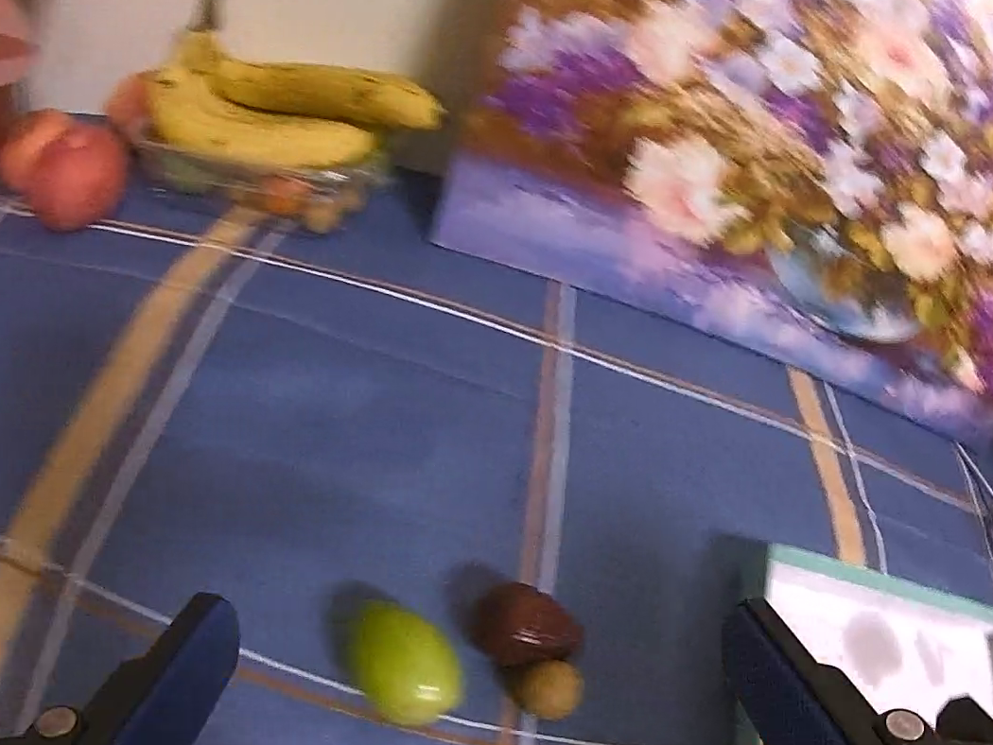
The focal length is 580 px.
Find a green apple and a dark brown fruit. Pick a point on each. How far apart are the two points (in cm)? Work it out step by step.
Green apple: pixel (404, 665), depth ≈ 19.4 cm
Dark brown fruit: pixel (519, 622), depth ≈ 21.8 cm
Gap across the image ≈ 4.4 cm
Depth gap = 21.8 - 19.4 = 2.4 cm
Straight-line distance = √(gap across the image² + depth gap²) = √(4.4² + 2.4²) = 5.0 cm
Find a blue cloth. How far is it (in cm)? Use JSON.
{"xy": [367, 408], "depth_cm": 29.1}
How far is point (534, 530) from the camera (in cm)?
27.4
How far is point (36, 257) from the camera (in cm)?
29.7
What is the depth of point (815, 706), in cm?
7.0
